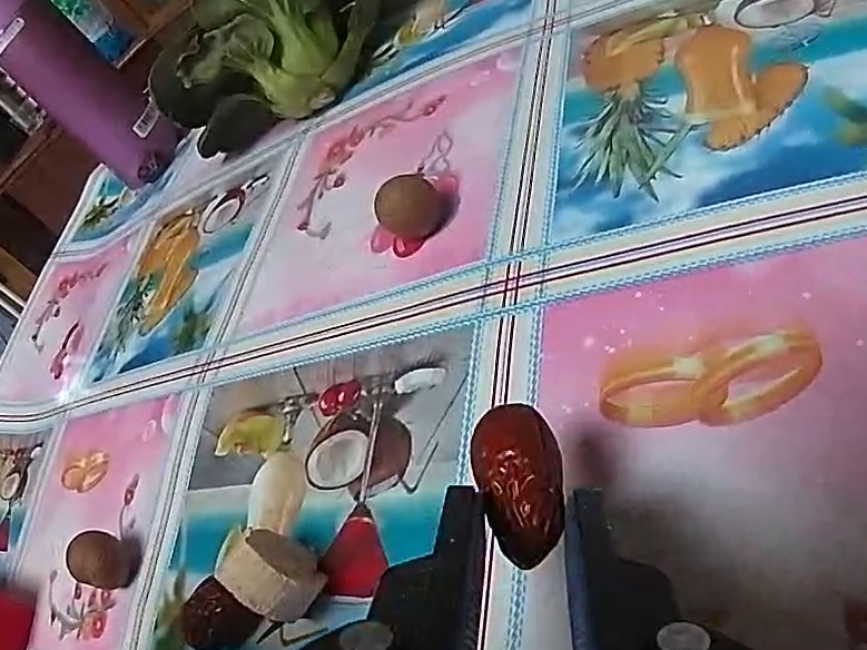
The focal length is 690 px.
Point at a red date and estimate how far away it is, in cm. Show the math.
Position in the image: (518, 485)
Endpoints: (498, 406), (546, 558)
Apparent size = √((546 - 498)² + (558 - 406)²) = 159 px
True size ≈ 2.9 cm
Depth = focal length · true size / apparent size = 690 · 2.9 / 159 = 12.6 cm
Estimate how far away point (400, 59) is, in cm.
33.8
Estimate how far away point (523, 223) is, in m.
0.215
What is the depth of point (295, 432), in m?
0.214
